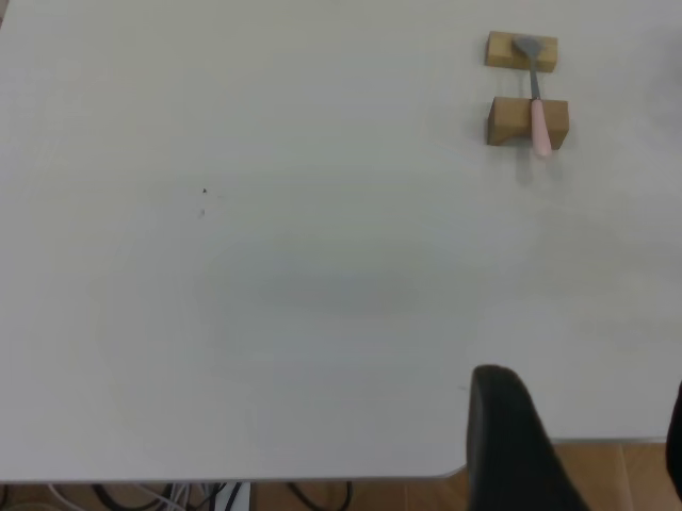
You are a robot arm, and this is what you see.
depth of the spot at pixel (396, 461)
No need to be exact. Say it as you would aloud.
forty-five centimetres
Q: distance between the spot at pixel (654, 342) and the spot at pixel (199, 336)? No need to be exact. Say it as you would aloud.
thirty-four centimetres
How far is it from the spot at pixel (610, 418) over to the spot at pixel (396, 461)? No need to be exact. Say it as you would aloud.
fifteen centimetres
